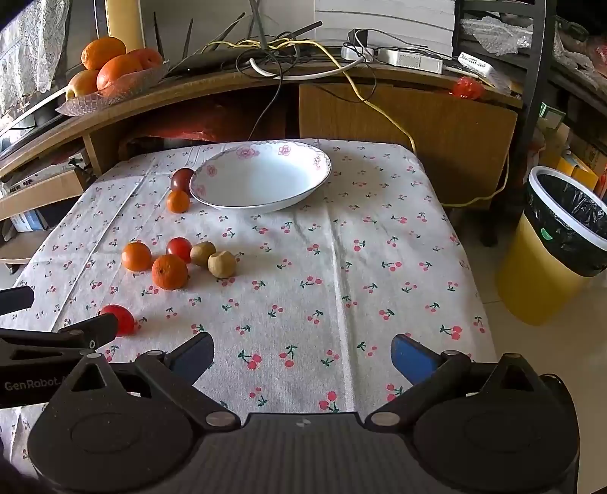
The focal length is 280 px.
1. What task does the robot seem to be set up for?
Picking up fruit and placing it in a bowl
2. Could you estimate how far point (481, 194) is from the camera? No need to be exact. Don't use digits.
Fifty-one centimetres.
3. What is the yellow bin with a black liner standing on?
The tiled floor
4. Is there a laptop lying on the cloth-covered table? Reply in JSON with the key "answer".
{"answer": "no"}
5. distance point (71, 294) and the white floral bowl located at (262, 177)
No need to be exact. Don't use digits.
Twenty-nine centimetres.
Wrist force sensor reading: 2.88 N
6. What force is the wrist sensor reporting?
2.88 N
7. Is the separation between point (360, 110) and the camera under 20 centimetres? Yes or no?
No.
